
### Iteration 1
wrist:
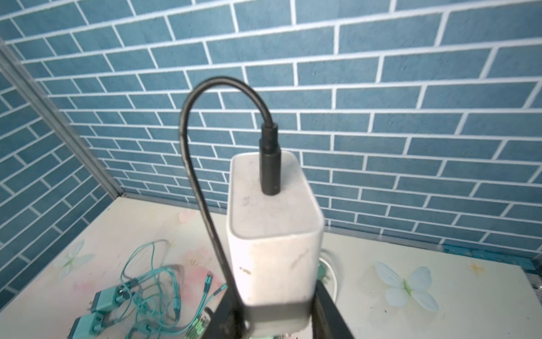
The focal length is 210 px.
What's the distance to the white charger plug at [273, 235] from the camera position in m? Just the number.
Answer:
0.062

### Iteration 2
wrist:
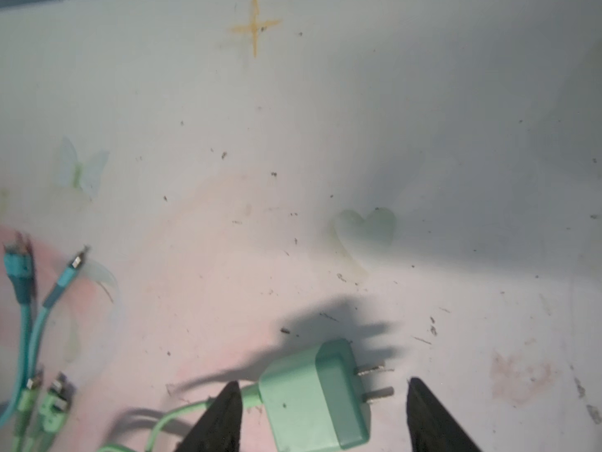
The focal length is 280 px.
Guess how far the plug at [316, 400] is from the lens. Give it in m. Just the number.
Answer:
0.129
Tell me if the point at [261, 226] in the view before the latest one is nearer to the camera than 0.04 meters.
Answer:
nope
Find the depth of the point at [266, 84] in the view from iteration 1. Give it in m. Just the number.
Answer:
0.376
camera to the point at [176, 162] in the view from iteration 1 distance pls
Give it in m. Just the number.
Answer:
0.605
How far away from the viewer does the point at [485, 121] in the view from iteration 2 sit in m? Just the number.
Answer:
0.142
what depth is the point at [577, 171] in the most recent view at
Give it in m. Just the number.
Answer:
0.130
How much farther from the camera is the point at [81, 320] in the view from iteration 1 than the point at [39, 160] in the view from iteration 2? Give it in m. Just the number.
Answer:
0.229
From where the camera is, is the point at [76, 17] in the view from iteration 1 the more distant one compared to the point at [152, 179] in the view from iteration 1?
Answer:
nope
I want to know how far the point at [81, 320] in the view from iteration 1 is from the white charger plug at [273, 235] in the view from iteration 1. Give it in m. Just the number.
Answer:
0.614
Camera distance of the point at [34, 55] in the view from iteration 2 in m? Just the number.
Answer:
0.218
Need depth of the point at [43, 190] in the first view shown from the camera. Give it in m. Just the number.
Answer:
0.619
